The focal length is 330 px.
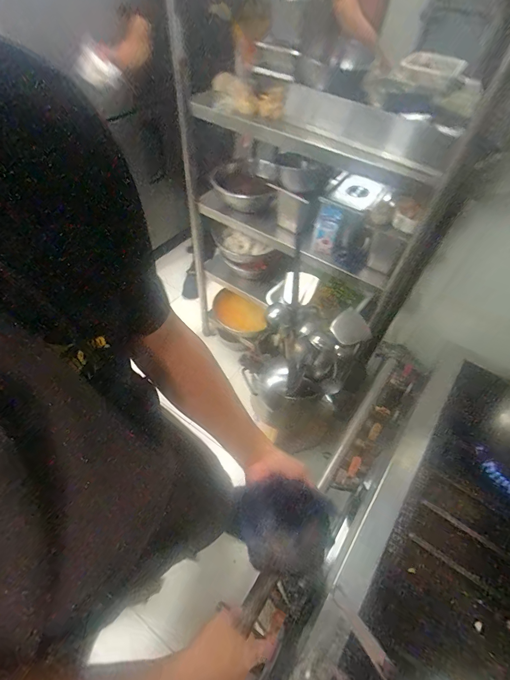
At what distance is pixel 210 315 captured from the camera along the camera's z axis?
162.0 cm

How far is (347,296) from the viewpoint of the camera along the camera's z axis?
4.454 ft

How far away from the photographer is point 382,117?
0.777 m

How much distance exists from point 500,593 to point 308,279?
0.783 m

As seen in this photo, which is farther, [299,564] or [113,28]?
[113,28]

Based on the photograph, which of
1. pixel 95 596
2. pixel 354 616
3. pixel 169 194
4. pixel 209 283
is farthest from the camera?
pixel 209 283

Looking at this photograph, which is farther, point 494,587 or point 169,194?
point 169,194

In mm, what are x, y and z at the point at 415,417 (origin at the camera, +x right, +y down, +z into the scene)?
(480, 231, 986)

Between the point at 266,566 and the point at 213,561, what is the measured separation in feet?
3.032

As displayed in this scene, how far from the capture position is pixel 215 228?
1383 mm

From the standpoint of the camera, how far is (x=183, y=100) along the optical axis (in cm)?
96.0

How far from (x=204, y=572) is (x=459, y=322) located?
1.284 meters

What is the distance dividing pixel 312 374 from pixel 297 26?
97.3 centimetres

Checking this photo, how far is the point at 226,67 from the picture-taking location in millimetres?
1038

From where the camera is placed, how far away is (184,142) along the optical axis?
110.1 cm

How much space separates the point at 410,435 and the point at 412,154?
772 millimetres

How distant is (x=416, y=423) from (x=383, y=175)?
69.6 cm

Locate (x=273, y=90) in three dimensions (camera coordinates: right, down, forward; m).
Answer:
(0.049, -0.676, 0.891)

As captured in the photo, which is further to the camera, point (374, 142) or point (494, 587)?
point (374, 142)

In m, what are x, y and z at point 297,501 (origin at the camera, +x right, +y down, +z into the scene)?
(0.068, 0.255, 0.521)

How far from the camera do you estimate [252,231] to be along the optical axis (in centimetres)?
119.2

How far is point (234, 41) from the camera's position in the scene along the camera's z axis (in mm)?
998

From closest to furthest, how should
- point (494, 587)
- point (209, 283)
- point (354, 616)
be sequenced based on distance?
point (354, 616), point (494, 587), point (209, 283)
